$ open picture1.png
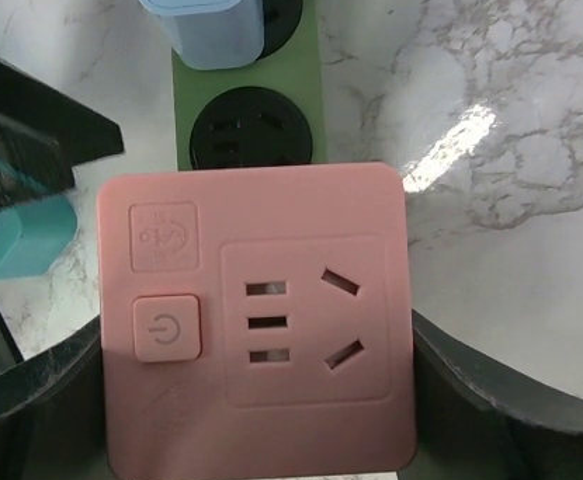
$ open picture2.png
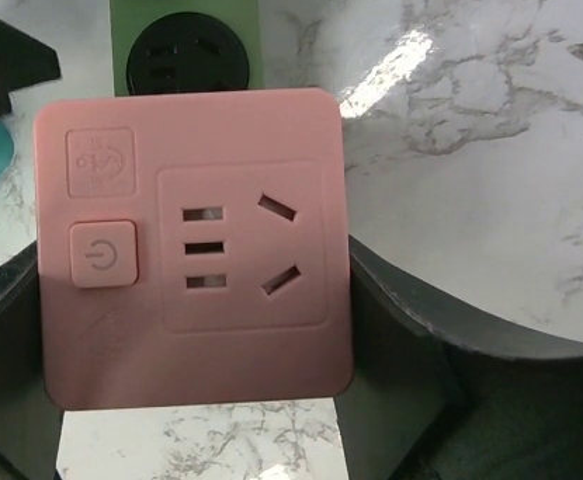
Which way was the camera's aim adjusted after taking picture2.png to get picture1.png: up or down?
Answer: up
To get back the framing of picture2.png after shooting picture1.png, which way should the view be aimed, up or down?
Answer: down
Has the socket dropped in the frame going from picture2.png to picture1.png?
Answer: yes
